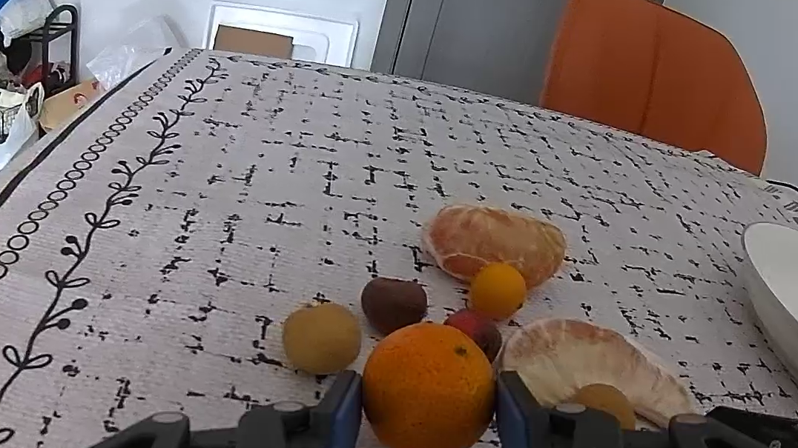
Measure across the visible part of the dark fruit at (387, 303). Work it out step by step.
Real span ~ 2.5 cm
Edge pixels: (364, 313), (424, 290)
Span in pixels = sqrt((424 - 364)**2 + (313 - 290)**2) = 64 px
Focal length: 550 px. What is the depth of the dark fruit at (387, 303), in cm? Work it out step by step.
Distance from the camera = focal length * real span / span in pixels = 550 * 2.5 / 64 = 21.5 cm
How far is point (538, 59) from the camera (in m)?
1.715
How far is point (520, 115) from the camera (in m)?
0.511
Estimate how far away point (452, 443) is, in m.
0.137
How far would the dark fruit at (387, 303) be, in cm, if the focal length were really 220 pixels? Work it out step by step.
Distance from the camera = focal length * real span / span in pixels = 220 * 2.5 / 64 = 8.6 cm
